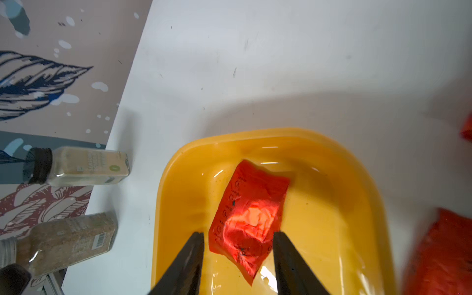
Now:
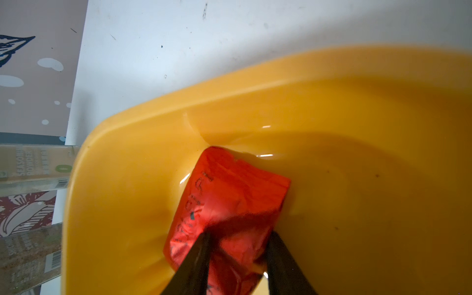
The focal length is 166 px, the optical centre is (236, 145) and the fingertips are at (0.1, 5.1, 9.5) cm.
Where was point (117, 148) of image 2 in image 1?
[194, 154]
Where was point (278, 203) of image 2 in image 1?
[284, 193]
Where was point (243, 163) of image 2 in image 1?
[262, 171]
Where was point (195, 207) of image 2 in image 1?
[235, 197]
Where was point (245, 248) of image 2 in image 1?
[266, 218]
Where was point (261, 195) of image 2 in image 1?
[274, 189]
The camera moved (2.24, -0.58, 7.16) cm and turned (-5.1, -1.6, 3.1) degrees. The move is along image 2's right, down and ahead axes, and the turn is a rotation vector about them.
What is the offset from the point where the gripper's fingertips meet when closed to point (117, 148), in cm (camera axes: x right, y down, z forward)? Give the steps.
Same point in image 1: (194, 154)
Lens distortion: small
Corrected for the turn = (194, 154) rotated by (5.1, 1.6, -3.1) degrees = (199, 141)
Shift in x = 199 - 117 = 82 px
Pixels from centre = 199 - 236 = -37 px
Depth = (focal length * move right - pixels from centre * move ahead) / shift = (166 * 2.24 - (-37) * 7.16) / 82 = (371.84 - (-264.92)) / 82 = 636.76 / 82 = 7.8 cm
Right of the camera = (x - centre x) * depth / focal length = (117 - 236) * 7.8 / 166 = -5.6 cm
Down from the camera = (y - centre y) * depth / focal length = (148 - 145) * 7.8 / 166 = 0.1 cm
Offset = (right, down, depth) - fingertips = (-5.6, 0.1, 7.8) - (0.1, 5.1, 9.5) = (-5.7, -5.0, -1.7) cm
Is that point where the fingertips would close? no
